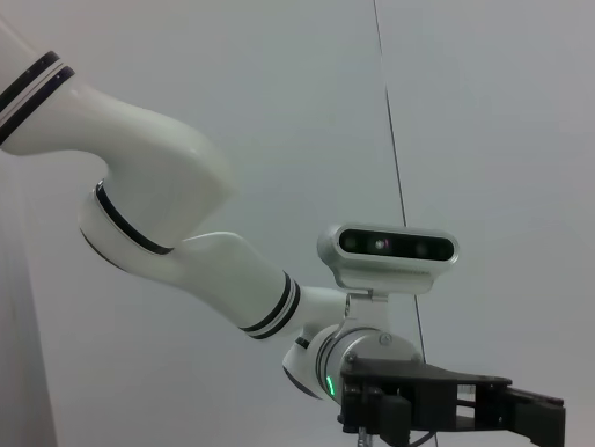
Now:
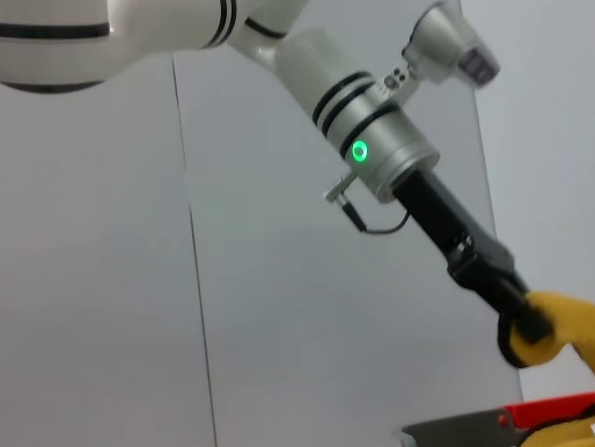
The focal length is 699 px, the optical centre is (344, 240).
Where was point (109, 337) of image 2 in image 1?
[311, 232]
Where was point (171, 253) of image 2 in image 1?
[367, 143]
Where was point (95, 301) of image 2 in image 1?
[295, 196]
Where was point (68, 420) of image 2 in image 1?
hidden
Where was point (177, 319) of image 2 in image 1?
[376, 212]
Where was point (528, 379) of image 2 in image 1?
out of view
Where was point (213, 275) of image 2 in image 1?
[411, 164]
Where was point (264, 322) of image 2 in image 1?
[467, 213]
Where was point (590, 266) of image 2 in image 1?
out of view
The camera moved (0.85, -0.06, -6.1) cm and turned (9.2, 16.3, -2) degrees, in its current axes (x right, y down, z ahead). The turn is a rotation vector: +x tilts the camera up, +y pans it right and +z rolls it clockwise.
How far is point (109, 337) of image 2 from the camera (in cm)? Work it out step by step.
In image 1: (311, 232)
Lens distortion: small
With the camera's turn undone = (311, 232) rotated by (-9.2, -16.3, 2) degrees = (100, 344)
Disparity in x = 100 − 109 = -9 px, too small to triangulate
Depth ≈ 76.3 cm
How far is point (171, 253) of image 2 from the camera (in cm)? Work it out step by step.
In image 1: (367, 143)
Lens distortion: small
With the camera's turn undone = (367, 143) rotated by (-9.2, -16.3, 2) degrees = (166, 253)
Disparity in x = 166 − 171 = -5 px, too small to triangulate
Depth ≈ 79.9 cm
